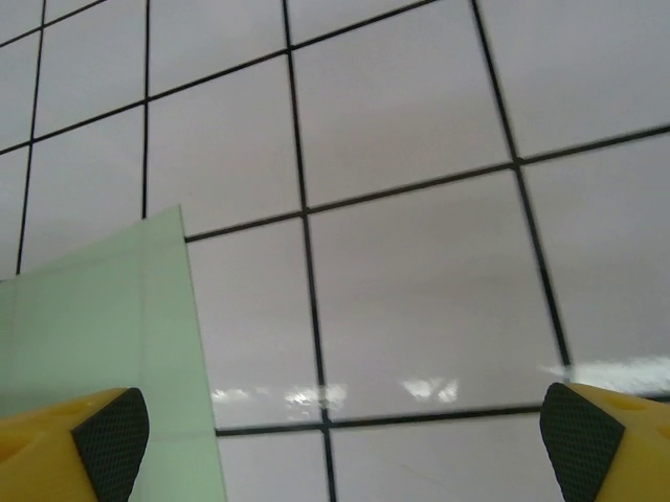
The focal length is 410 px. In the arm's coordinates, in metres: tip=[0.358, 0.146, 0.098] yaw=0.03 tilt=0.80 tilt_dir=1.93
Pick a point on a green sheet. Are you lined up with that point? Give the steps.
Green sheet: pixel (103, 318)
Going straight down, the gripper lands at: (410, 392)
Gap right in the picture ~ -0.170 m
Gap up in the picture ~ 0.040 m
Picture right, in the arm's axes = (cos(yaw), sin(yaw)) = (cos(0.03), sin(0.03)) = (1.000, 0.030)
Picture up, in the arm's axes = (-sin(yaw), cos(yaw)) = (-0.030, 1.000)
Move = gap right * picture right + gap up * picture up = -0.170 * (1.000, 0.030) + 0.040 * (-0.030, 1.000) = (-0.171, 0.035) m
Goal = tip + move = (0.358, 0.146) + (-0.171, 0.035) = (0.187, 0.181) m
Distance to move = sqrt((-0.171)**2 + 0.035**2) = 0.175 m
Lined up (within 0.02 m)? 0.175 >= 0.02, so no
